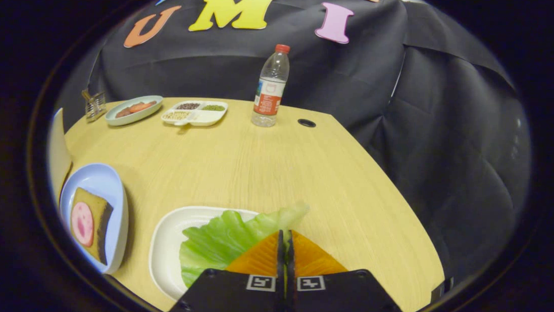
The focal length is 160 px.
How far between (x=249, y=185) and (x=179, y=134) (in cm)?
22.6

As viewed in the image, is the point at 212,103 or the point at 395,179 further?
the point at 395,179

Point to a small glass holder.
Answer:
[95, 104]

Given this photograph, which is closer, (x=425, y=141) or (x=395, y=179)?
(x=425, y=141)

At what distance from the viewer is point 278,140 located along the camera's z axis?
36.9 centimetres

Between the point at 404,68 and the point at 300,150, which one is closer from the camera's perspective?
the point at 300,150

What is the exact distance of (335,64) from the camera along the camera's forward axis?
60.8 cm

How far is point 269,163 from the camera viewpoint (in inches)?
11.30

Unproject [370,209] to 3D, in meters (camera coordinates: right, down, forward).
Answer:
(0.151, 0.099, 0.220)

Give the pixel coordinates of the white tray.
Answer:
(164, 244)

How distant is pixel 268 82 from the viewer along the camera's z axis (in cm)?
34.1

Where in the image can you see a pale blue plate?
(111, 184)

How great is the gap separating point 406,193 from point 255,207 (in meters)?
0.730

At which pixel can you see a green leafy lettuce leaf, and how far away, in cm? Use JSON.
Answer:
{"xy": [217, 239], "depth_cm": 13.5}

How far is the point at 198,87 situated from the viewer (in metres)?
0.601

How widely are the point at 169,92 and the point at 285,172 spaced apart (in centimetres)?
70.4

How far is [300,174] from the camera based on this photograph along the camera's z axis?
273mm

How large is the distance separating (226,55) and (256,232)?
72.2cm

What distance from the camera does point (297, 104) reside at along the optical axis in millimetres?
737

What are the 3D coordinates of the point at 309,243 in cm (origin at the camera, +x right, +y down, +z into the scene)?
(2.4, 8.0, 11.0)

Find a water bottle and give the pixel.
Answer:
[270,88]

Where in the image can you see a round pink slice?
[82,223]

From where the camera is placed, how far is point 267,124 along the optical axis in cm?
41.7
